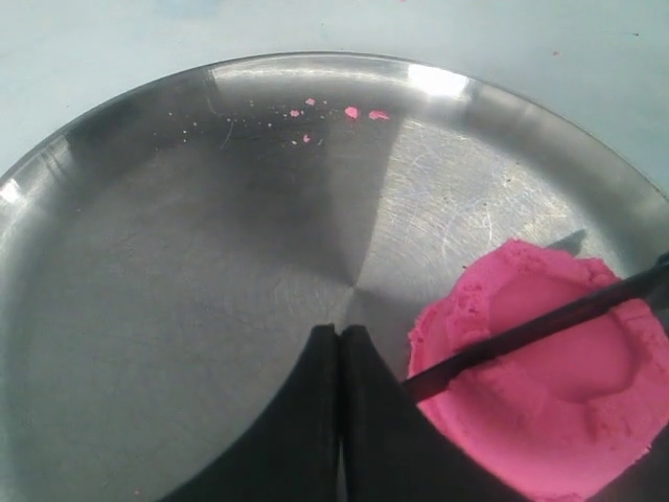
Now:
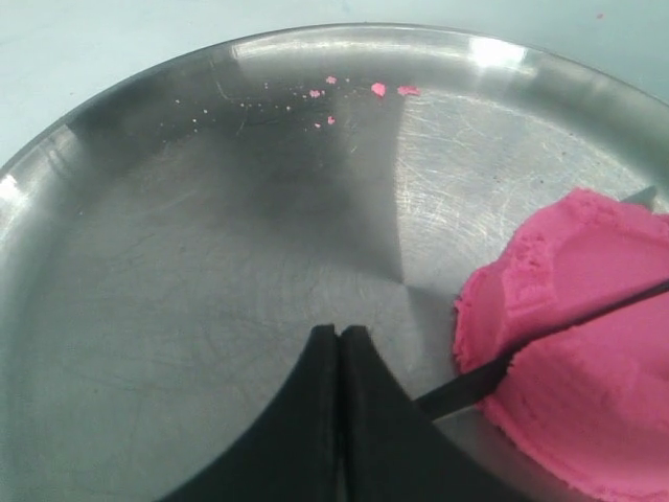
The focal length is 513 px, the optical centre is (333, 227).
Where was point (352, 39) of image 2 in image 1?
[331, 66]
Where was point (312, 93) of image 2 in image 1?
[292, 113]
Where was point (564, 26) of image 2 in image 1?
[528, 63]
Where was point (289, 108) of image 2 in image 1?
[270, 125]
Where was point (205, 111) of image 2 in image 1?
[194, 124]
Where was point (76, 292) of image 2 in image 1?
[70, 278]
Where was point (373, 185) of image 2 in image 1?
[338, 199]
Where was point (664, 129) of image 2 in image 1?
[597, 164]
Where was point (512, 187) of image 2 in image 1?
[459, 208]
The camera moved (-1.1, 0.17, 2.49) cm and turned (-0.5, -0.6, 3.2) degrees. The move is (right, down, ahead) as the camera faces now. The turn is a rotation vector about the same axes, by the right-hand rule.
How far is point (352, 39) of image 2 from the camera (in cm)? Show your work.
Match in image 1: (331, 66)
Lens distortion: small
With the camera's turn undone = (331, 66) rotated by (0.5, 0.6, -3.2) degrees = (327, 61)
Parallax in x = 327 − 352 = -25 px
Pixels from centre = 327 − 333 = -6 px
Depth = (focal length × move right − pixels from centre × move ahead) ÷ parallax = (513 × (-1.1) − (-6) × 2.49) ÷ (-25) = (-564.3 − (-14.94)) ÷ (-25) = -549.36 ÷ (-25) = 22.0 cm
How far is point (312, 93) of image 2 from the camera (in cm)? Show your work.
Match in image 1: (292, 113)
Lens distortion: small
With the camera's turn undone = (292, 113) rotated by (0.5, 0.6, -3.2) degrees = (291, 111)
Parallax in x = 291 − 312 = -21 px
Pixels from centre = 291 − 333 = -42 px
Depth = (focal length × move right − pixels from centre × move ahead) ÷ parallax = (513 × (-1.1) − (-42) × 2.49) ÷ (-21) = (-564.3 − (-104.58)) ÷ (-21) = -459.72 ÷ (-21) = 21.9 cm
